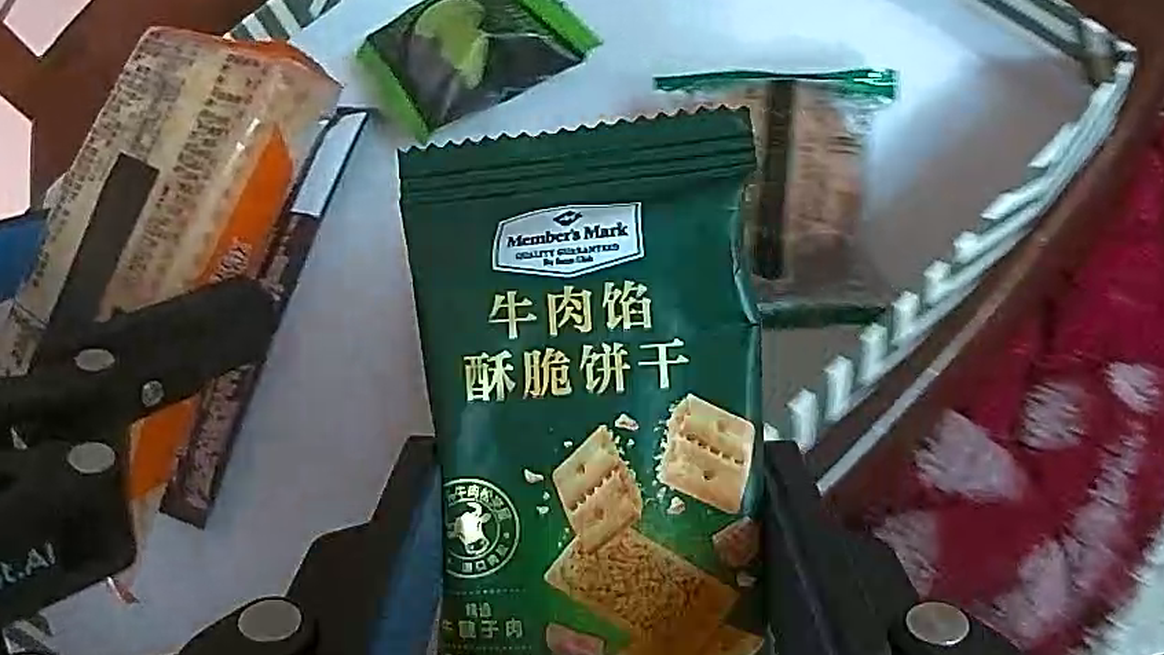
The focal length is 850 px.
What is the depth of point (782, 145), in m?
0.20
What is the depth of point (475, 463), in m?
0.11
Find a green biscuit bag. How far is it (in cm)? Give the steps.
Pixel: (596, 412)
Endpoints: (439, 473), (760, 440)
Size in the image = √((760 - 439)² + (473 - 440)²) = 323 px
Physical size ≈ 4.4 cm
Distance = focal length · physical size / size in the image = 850 · 4.4 / 323 = 11.6 cm
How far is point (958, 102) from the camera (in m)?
0.23
